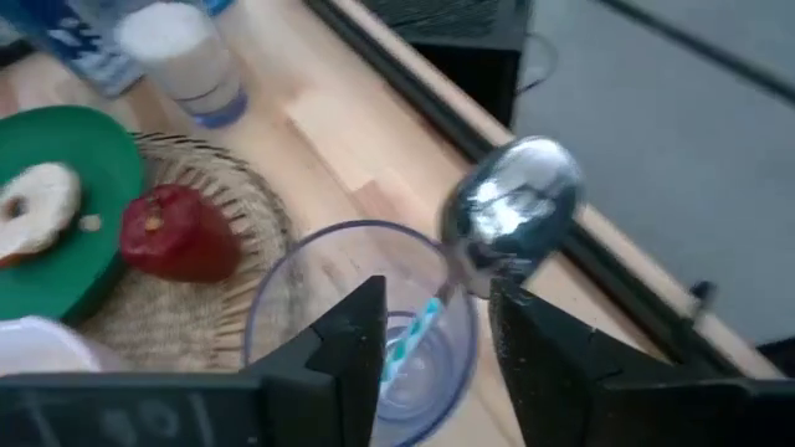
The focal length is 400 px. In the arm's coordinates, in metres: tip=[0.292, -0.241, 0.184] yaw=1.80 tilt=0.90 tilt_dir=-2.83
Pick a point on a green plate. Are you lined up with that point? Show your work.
Green plate: pixel (56, 286)
Where the gripper would land if lowered vertically: (450, 394)
Gap right in the image ≈ -0.315 m
Gap up in the image ≈ 0.086 m
Image right, in the arm's axes = (cos(yaw), sin(yaw)) = (cos(1.80), sin(1.80)) = (-0.227, 0.974)
Image up, in the arm's axes = (-sin(yaw), cos(yaw)) = (-0.974, -0.227)
Move = gap right × image right + gap up × image up = -0.315 × (-0.227, 0.974) + 0.086 × (-0.974, -0.227) = (-0.012, -0.326) m
Target = tip + move = (0.292, -0.241) + (-0.012, -0.326) = (0.280, -0.567) m
Distance to move = √((-0.012)² + (-0.326)²) = 0.326 m
Lined up (within 0.02 m)? 0.326 ≥ 0.02, so no
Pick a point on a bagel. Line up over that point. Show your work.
Bagel: pixel (40, 196)
Where the gripper would land if lowered vertically: (450, 394)
Gap right in the image ≈ -0.342 m
Gap up in the image ≈ 0.159 m
Image right, in the arm's axes = (cos(yaw), sin(yaw)) = (cos(1.80), sin(1.80)) = (-0.227, 0.974)
Image up, in the arm's axes = (-sin(yaw), cos(yaw)) = (-0.974, -0.227)
Move = gap right × image right + gap up × image up = -0.342 × (-0.227, 0.974) + 0.159 × (-0.974, -0.227) = (-0.077, -0.369) m
Target = tip + move = (0.292, -0.241) + (-0.077, -0.369) = (0.215, -0.610) m
Distance to move = √((-0.077)² + (-0.369)²) = 0.377 m
Lined up to begin with (within 0.02 m)? 0.377 ≥ 0.02, so no
